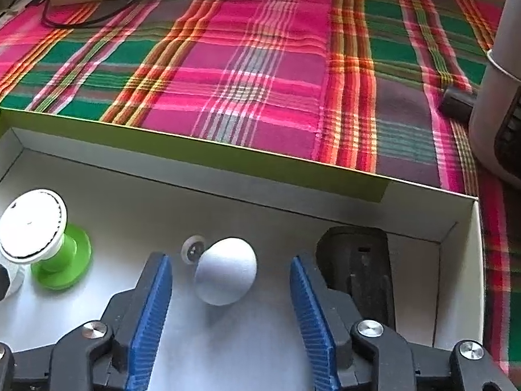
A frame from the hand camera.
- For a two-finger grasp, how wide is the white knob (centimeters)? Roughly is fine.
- 2cm.
